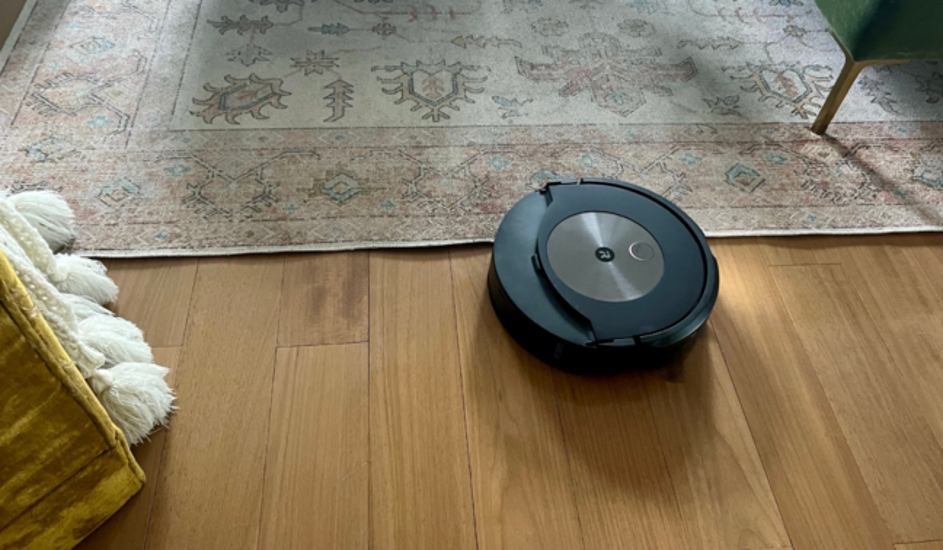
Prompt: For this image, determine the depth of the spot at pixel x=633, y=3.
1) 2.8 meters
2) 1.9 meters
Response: 2) 1.9 meters

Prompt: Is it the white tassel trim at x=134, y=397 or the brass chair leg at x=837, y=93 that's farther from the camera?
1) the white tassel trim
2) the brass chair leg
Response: 2) the brass chair leg

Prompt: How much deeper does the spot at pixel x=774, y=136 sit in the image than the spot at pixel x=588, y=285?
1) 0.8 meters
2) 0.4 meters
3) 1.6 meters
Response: 2) 0.4 meters

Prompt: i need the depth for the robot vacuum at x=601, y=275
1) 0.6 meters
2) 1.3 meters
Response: 2) 1.3 meters

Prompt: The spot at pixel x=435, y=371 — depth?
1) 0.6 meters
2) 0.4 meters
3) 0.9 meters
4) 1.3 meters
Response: 4) 1.3 meters

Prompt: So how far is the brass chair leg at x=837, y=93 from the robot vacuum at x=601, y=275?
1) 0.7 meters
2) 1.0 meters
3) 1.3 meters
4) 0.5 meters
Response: 1) 0.7 meters

